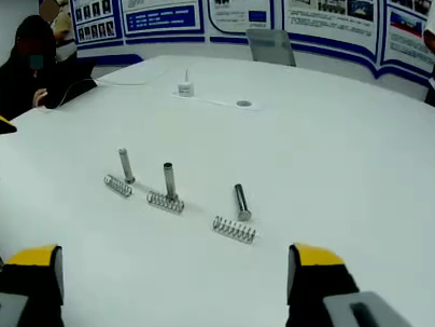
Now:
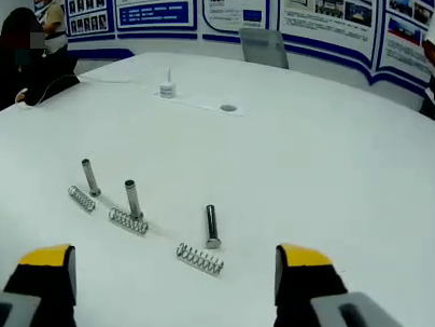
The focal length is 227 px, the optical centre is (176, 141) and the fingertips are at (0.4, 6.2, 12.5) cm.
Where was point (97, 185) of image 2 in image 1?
[132, 173]
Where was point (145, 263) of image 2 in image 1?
[182, 238]
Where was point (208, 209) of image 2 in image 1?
[236, 188]
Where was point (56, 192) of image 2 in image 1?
[91, 182]
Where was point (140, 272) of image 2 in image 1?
[180, 245]
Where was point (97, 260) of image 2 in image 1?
[134, 239]
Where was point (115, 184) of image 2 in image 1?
[151, 169]
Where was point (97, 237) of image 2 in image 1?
[135, 219]
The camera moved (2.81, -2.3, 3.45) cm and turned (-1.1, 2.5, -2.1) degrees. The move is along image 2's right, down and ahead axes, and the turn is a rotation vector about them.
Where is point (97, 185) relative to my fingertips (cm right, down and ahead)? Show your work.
Match in image 1: (132, 173)
Lens distortion: too large to triangulate
Depth ≈ 30.5 cm
Right of the camera ≈ -11.2 cm
Down from the camera ≈ 6.1 cm
From the fingertips = (right, down, depth) - fingertips = (-11.2, 6.1, 30.5) - (0.4, 6.2, 12.5) = (-11.6, -0.1, 18.0) cm
Would closing now pinch that exact spot? no
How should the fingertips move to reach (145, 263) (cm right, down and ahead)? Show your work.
Match in image 1: (182, 238)
Lens distortion: too large to triangulate
Depth ≈ 21.6 cm
Right of the camera ≈ -3.2 cm
Down from the camera ≈ 13.0 cm
From the fingertips = (right, down, depth) - fingertips = (-3.2, 13.0, 21.6) - (0.4, 6.2, 12.5) = (-3.6, 6.8, 9.1) cm
Would closing now pinch that exact spot? no
